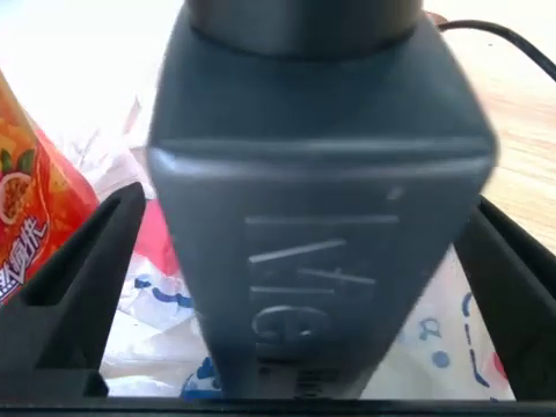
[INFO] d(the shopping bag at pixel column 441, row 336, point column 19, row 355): 11 centimeters
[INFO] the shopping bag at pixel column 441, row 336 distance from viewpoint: 12 centimeters
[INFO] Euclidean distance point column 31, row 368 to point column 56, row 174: 7 centimeters
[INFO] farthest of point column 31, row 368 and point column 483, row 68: Point column 483, row 68
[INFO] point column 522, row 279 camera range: 8 centimeters
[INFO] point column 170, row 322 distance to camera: 11 centimeters
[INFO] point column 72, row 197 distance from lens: 12 centimeters
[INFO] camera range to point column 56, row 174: 12 centimeters
